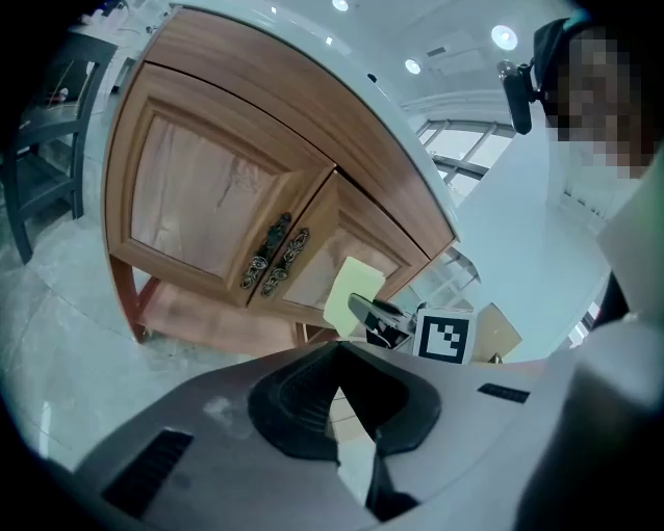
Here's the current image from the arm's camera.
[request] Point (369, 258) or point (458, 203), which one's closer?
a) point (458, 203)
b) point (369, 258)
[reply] b) point (369, 258)
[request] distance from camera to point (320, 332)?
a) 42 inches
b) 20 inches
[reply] b) 20 inches
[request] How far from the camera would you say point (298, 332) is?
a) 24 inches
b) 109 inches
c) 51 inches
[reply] a) 24 inches
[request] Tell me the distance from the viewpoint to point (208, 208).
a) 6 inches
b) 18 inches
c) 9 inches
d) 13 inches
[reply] a) 6 inches
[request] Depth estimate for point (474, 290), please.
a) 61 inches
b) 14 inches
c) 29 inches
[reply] a) 61 inches
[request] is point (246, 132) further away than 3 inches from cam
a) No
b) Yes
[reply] b) Yes
